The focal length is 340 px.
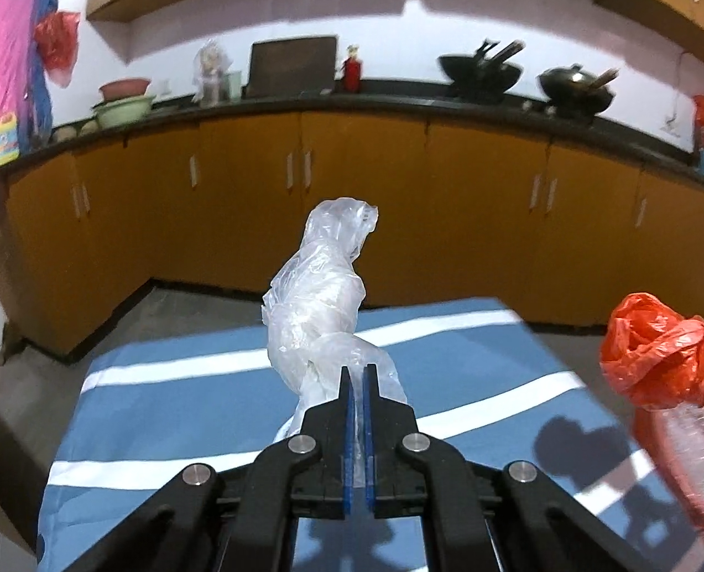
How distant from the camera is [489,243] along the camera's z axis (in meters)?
1.027

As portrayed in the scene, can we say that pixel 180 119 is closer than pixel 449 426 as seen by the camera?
No

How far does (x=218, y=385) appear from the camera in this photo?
12.66 inches

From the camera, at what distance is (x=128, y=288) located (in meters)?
1.230

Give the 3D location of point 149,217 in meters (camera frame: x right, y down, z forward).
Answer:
(-0.839, -0.283, 1.212)

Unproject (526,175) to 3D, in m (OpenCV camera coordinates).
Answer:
(0.522, -0.335, 0.895)

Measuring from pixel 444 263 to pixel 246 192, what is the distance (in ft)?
2.309

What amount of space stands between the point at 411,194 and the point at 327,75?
76.1cm

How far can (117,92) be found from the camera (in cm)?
119.5

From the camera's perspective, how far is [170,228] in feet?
3.991

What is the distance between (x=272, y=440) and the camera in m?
0.267

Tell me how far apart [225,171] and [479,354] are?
1020mm

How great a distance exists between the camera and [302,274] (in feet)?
0.559

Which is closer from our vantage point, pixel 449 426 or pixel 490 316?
pixel 449 426

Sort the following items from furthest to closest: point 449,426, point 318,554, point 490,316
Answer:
point 490,316 > point 449,426 > point 318,554

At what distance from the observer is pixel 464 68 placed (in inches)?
36.65

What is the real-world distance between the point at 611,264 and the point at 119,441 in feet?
4.492

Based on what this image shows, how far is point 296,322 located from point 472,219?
0.967 metres

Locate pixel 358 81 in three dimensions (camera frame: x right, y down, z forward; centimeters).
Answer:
(2.3, -88.0, 127.8)

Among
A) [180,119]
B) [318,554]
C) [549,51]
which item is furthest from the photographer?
[549,51]

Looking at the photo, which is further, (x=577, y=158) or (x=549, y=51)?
(x=549, y=51)

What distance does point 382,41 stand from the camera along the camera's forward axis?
1.214m

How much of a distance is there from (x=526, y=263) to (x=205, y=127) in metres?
1.174
